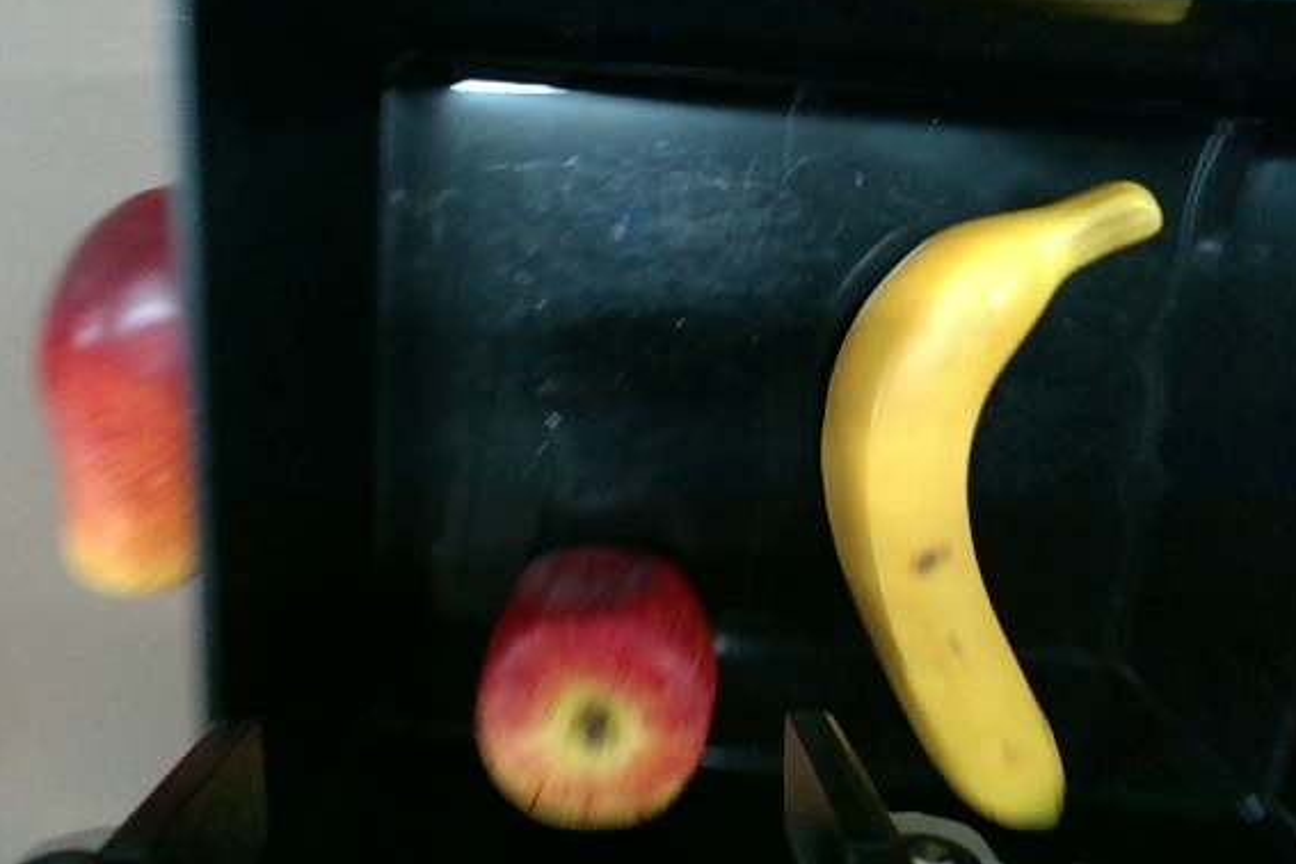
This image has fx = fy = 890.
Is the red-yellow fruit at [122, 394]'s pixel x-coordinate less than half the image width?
Yes
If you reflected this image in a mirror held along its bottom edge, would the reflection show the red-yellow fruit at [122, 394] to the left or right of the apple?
Left
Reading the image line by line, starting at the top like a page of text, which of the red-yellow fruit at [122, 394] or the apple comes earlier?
The red-yellow fruit
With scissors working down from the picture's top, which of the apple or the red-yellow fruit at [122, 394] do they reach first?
The red-yellow fruit
